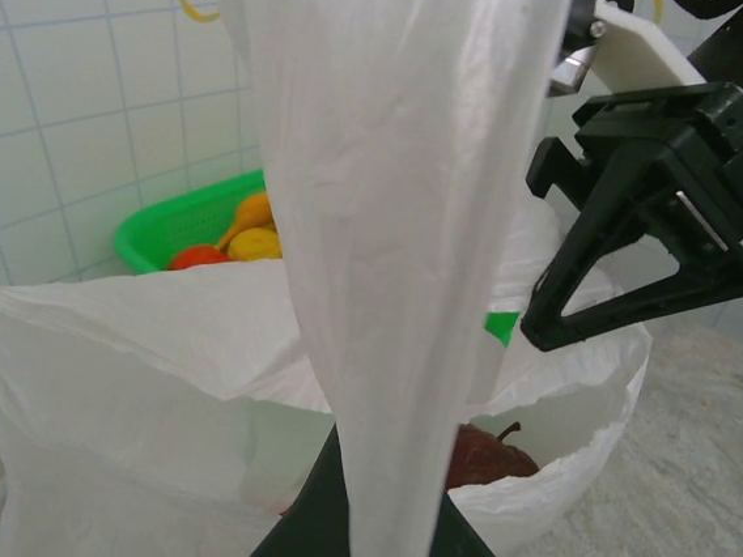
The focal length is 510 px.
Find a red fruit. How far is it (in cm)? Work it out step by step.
Pixel: (196, 253)
Edge pixels: (171, 260), (220, 252)
Span in the image = √((220 - 171)² + (260 - 252)²) = 50 px
Real span ≈ 4.9 cm
Depth = focal length × real span / span in the image = 510 × 4.9 / 50 = 50.0 cm
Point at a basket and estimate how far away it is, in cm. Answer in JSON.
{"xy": [196, 217], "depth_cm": 56.8}
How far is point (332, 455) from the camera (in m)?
0.070
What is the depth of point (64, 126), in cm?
47.0
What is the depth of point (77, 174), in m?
0.496
